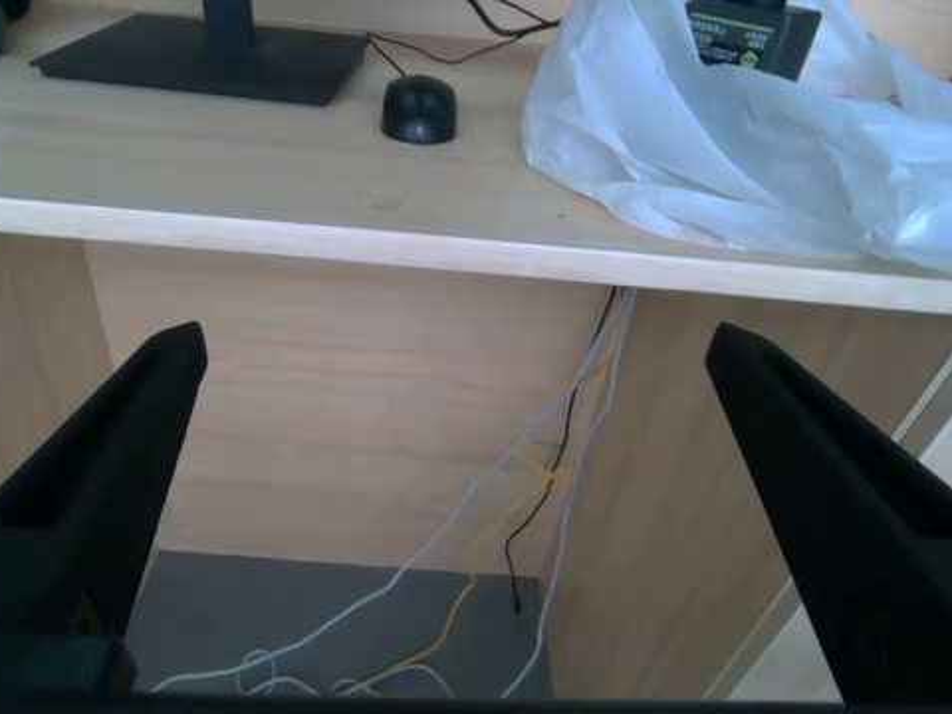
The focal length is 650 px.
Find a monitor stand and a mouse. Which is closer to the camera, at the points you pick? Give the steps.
Monitor stand: pixel (231, 58), depth ≈ 49.9 cm
Mouse: pixel (421, 102), depth ≈ 40.5 cm
Depths: 40.5 < 49.9
Answer: mouse
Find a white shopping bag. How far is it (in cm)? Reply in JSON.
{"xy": [857, 159], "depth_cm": 24.4}
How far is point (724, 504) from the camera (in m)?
0.570
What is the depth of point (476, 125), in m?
0.441
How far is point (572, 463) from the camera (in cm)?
96.1
